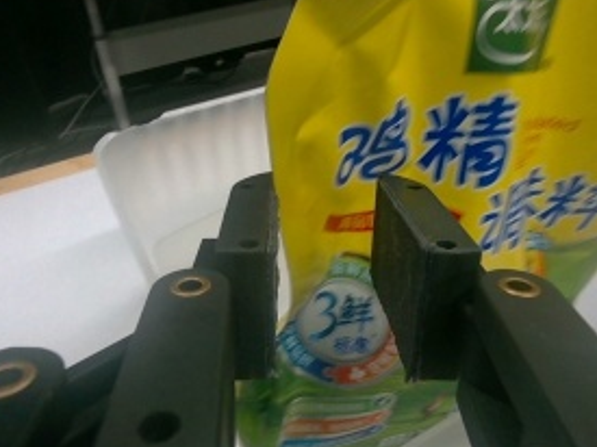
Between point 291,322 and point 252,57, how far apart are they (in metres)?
2.36

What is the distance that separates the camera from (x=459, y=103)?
11.3 cm

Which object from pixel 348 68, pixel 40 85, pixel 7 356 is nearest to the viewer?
pixel 7 356

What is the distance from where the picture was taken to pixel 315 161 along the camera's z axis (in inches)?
4.01

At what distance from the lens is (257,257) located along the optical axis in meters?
0.08

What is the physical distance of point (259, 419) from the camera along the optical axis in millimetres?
146

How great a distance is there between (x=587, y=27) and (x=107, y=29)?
1.66 metres

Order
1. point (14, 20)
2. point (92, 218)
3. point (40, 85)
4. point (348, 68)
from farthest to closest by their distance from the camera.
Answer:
point (40, 85), point (14, 20), point (92, 218), point (348, 68)

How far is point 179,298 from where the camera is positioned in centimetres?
7.0

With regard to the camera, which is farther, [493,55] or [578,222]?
[578,222]

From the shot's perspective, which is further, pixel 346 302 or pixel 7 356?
pixel 346 302

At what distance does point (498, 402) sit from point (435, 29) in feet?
0.25

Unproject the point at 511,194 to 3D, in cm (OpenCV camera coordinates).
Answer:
(5.7, -0.8, 12.6)

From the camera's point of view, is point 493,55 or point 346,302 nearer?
point 493,55

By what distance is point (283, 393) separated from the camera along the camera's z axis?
144mm

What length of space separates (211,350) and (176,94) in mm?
2105

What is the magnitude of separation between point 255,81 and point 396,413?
2111 millimetres

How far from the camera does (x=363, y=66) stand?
0.10 metres

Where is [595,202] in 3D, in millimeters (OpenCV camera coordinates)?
(91, -6, 145)

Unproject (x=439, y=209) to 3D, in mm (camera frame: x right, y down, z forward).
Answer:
(27, -3, 91)

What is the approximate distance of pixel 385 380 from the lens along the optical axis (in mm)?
143

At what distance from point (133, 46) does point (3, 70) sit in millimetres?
402

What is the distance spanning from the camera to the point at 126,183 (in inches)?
9.82
